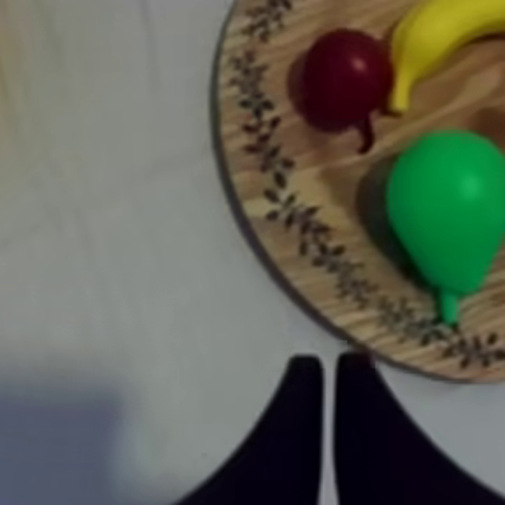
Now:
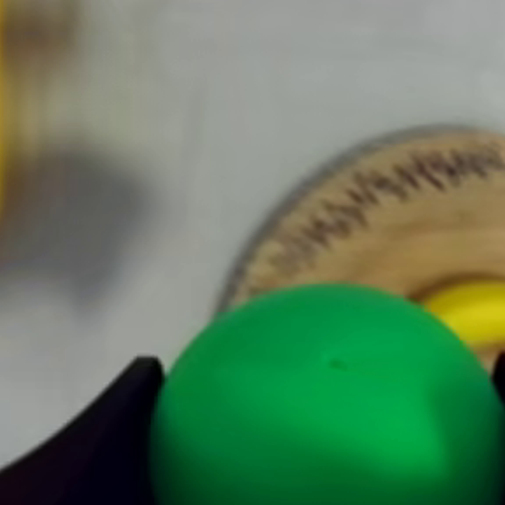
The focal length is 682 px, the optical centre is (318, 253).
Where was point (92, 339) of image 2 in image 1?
[104, 167]
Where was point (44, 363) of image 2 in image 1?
[64, 208]
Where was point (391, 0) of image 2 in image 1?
out of view
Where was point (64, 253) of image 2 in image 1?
[56, 101]
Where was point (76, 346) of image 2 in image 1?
[90, 179]
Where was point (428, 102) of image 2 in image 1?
out of view
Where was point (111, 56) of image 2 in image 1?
out of view
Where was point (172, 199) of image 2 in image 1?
[141, 22]
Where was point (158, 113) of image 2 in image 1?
out of view
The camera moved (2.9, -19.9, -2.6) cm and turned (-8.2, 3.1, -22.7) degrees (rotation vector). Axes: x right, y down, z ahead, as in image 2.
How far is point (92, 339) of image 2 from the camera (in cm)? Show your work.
Match in image 1: (104, 167)
Lens distortion: too large to triangulate
Depth ≈ 38.2 cm
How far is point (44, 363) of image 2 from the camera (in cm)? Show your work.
Match in image 1: (64, 208)
Lens distortion: too large to triangulate
Depth ≈ 37.6 cm
